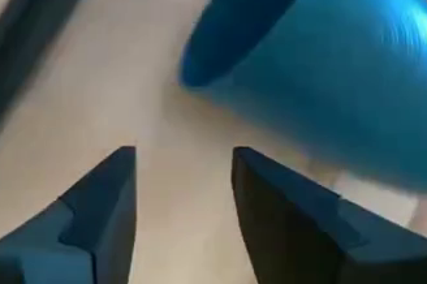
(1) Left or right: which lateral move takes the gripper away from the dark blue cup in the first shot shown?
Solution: left
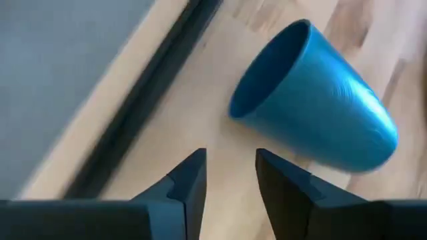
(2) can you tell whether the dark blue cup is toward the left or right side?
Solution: right
